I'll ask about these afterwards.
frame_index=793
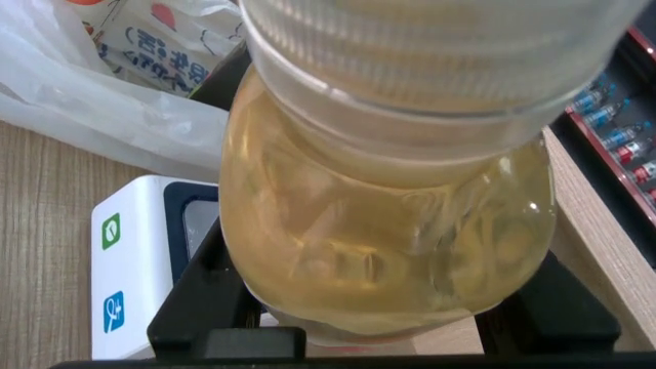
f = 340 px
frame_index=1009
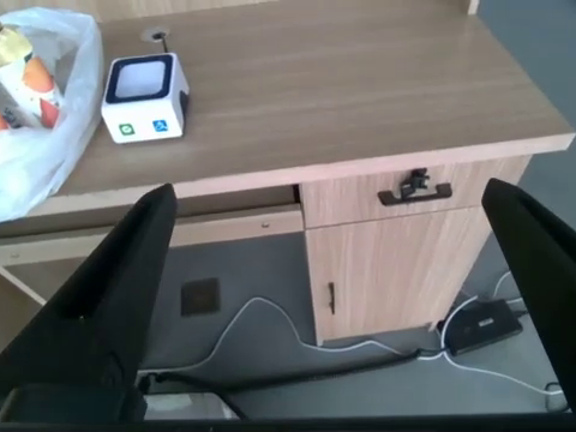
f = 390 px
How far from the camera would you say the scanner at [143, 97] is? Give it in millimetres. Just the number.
517
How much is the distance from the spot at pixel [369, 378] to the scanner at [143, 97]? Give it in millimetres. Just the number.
919
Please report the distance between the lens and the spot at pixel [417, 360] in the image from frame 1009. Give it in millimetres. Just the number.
1092
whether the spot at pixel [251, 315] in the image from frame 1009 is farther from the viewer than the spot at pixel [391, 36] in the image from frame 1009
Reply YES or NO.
YES
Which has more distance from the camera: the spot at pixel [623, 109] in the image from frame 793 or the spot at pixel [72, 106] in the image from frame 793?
spot at pixel [623, 109] in the image from frame 793
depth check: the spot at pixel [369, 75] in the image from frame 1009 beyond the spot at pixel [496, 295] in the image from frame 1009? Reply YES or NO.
NO
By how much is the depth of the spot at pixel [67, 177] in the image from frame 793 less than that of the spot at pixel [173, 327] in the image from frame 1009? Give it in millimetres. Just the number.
919
